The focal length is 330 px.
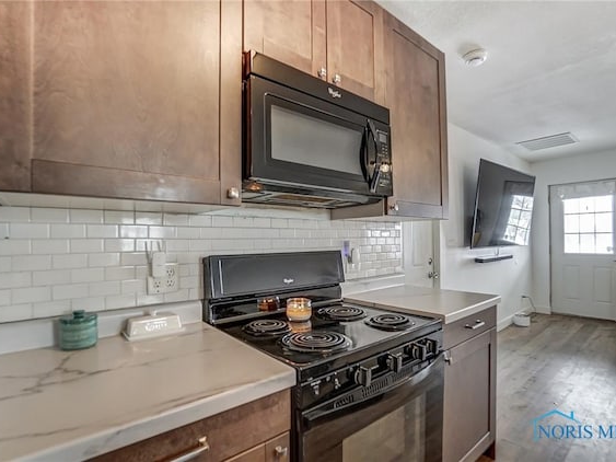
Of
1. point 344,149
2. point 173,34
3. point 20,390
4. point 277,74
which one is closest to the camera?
point 20,390

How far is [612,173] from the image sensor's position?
4.72 m

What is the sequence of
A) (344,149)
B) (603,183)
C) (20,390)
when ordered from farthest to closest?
(603,183) > (344,149) > (20,390)

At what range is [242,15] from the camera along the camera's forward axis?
1166 millimetres

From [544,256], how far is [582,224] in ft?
2.22

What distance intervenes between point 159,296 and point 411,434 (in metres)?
1.15

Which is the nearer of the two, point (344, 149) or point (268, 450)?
point (268, 450)

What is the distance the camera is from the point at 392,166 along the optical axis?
1.65 m

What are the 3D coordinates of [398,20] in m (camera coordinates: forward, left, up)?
(1.80, -0.49, 1.13)

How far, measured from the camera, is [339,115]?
139 centimetres

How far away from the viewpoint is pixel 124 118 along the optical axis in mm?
921

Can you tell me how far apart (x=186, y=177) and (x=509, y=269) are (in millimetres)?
4938

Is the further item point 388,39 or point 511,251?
point 511,251

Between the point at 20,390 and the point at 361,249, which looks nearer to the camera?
the point at 20,390

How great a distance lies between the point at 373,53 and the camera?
5.32ft

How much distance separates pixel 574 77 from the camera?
256 centimetres

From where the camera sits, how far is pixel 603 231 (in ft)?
15.9

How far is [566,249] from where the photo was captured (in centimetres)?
515

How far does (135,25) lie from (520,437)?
2896 mm

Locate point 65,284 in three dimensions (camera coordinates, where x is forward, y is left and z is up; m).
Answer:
(1.10, 0.82, -0.18)

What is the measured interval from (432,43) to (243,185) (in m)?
1.69

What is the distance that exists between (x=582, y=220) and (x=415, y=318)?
16.5ft

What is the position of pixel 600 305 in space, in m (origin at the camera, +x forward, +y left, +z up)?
(4.86, -4.17, -1.07)
